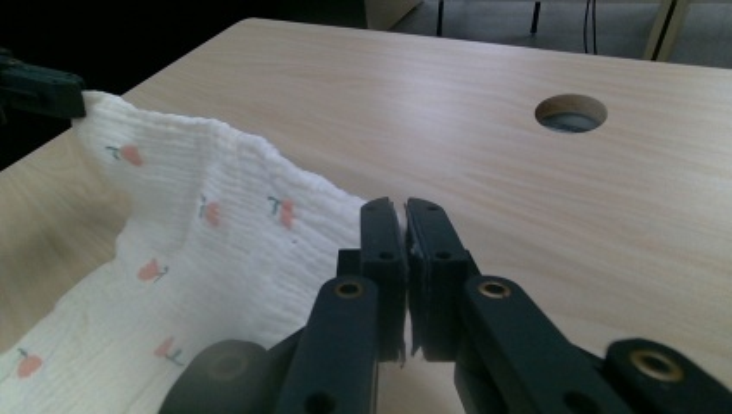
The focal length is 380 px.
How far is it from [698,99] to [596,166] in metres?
0.10

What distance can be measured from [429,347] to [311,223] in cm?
9.5

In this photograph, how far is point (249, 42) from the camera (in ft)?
1.76

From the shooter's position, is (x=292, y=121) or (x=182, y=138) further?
(x=292, y=121)

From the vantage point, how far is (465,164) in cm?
27.2

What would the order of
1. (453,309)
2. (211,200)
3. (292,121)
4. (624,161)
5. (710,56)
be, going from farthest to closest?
1. (710,56)
2. (292,121)
3. (624,161)
4. (211,200)
5. (453,309)

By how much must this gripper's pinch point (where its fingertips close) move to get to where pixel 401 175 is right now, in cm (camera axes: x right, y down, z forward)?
(1.8, -3.0, 16.9)

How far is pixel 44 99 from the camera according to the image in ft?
0.75

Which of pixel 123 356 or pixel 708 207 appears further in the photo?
pixel 123 356

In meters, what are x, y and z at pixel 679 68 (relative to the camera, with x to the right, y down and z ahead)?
(0.240, -0.106, 0.285)

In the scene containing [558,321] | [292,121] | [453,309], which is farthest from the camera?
[292,121]

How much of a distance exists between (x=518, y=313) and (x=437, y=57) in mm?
364

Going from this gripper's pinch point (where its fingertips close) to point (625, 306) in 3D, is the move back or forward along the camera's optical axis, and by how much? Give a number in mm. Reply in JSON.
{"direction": "forward", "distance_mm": 70}

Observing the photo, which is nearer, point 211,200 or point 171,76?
point 211,200

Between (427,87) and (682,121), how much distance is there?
0.19 metres

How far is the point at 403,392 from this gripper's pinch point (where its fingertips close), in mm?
108

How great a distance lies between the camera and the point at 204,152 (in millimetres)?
212

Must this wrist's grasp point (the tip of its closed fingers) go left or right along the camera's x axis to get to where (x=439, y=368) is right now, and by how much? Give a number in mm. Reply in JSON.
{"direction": "right", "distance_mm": 28}

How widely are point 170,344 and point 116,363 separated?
0.04 m

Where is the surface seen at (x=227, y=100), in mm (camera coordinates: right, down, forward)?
(-159, -122, 432)

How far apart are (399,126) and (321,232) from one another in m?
0.18

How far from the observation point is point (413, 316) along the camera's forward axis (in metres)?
0.08

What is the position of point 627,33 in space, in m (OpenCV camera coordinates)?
(0.925, -0.611, 1.314)

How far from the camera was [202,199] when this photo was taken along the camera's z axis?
0.22 m

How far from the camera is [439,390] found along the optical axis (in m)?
0.18

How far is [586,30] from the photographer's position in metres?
1.40

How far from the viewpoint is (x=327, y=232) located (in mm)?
158
